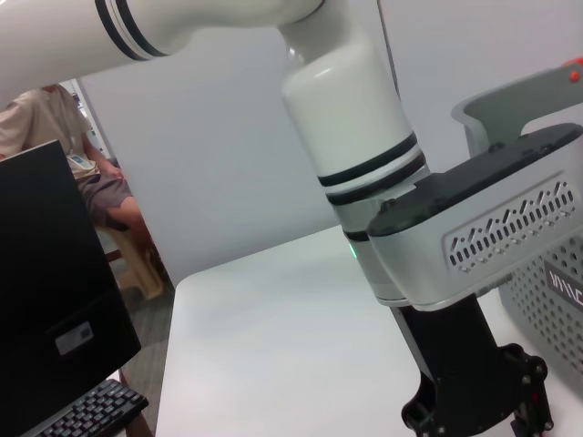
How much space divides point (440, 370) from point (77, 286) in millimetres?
566

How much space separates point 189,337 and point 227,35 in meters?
0.375

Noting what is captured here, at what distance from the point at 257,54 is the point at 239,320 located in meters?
0.339

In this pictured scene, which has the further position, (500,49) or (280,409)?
(500,49)

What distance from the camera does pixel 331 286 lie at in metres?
0.638

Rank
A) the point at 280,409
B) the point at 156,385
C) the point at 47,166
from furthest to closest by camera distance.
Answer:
1. the point at 156,385
2. the point at 47,166
3. the point at 280,409

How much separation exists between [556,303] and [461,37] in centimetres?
46.8

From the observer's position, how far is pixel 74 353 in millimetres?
775

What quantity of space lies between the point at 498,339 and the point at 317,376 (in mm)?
162

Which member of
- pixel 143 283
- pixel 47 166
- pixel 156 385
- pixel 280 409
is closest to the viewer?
pixel 280 409

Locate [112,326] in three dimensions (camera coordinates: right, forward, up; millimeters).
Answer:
(-269, 810, -152)

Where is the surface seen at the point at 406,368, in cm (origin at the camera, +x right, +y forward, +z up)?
(9.5, 48.1, -12.7)

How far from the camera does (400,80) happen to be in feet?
2.449

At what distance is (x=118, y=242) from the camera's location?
241.7 cm

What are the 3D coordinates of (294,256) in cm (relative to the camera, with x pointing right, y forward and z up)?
(-0.3, 73.6, -4.6)

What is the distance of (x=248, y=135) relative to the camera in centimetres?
75.0

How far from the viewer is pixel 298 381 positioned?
0.507 m

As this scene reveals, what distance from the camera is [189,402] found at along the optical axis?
0.527 meters

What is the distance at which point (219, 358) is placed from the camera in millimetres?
578

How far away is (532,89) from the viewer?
478 millimetres

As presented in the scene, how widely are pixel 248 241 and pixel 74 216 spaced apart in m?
0.237

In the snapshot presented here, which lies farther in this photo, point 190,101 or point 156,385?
point 156,385

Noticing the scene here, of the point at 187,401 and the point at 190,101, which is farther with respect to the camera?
the point at 190,101
